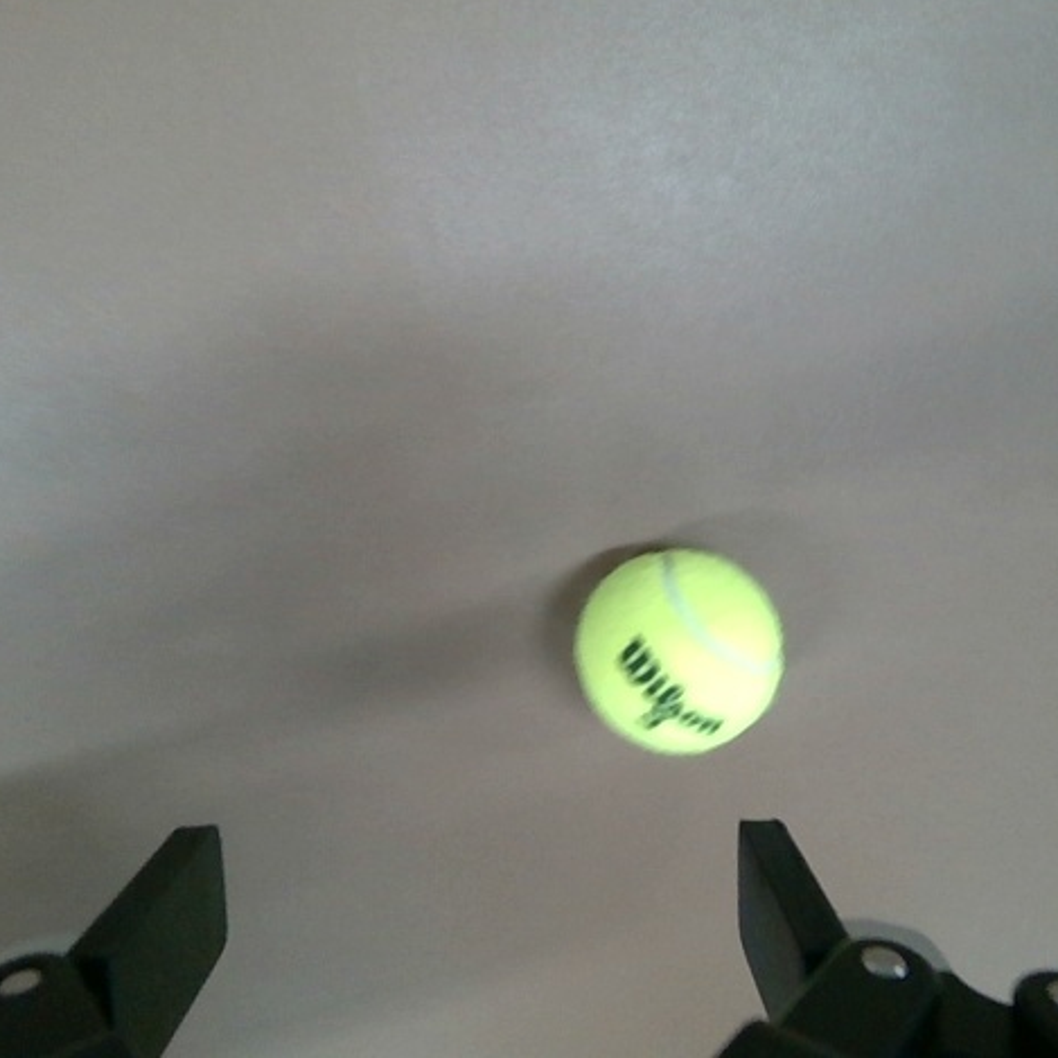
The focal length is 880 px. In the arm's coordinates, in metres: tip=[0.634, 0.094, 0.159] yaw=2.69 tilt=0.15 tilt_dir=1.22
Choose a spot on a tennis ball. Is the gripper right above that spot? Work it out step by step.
Tennis ball: pixel (677, 635)
Spot straight below the gripper: (498, 569)
Offset right in the image ~ 0.057 m
Offset up in the image ~ -0.005 m
Image right, in the arm's axes = (cos(yaw), sin(yaw)) = (cos(2.69), sin(2.69)) = (-0.900, 0.436)
Image up, in the arm's axes = (-sin(yaw), cos(yaw)) = (-0.436, -0.900)
Move = offset right * image right + offset up * image up = 0.057 * (-0.900, 0.436) + (-0.005) * (-0.436, -0.900) = (-0.049, 0.029) m
Target = tip + move = (0.634, 0.094) + (-0.049, 0.029) = (0.585, 0.123) m
Distance to move = sqrt((-0.049)**2 + 0.029**2) = 0.057 m
Lined up (within 0.02 m)? 0.057 >= 0.02, so no
